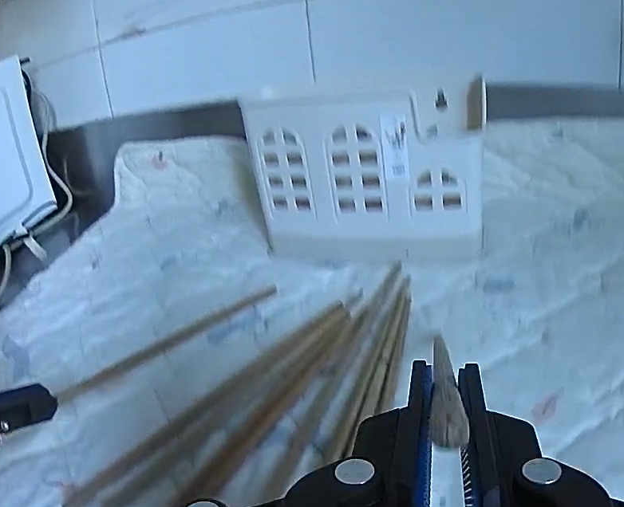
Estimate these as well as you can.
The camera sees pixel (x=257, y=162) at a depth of 407mm.
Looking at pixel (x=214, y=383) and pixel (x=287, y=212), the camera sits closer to pixel (x=214, y=383).
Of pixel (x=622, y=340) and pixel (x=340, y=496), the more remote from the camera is pixel (x=622, y=340).
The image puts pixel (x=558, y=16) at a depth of 399mm.
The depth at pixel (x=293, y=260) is 435mm.
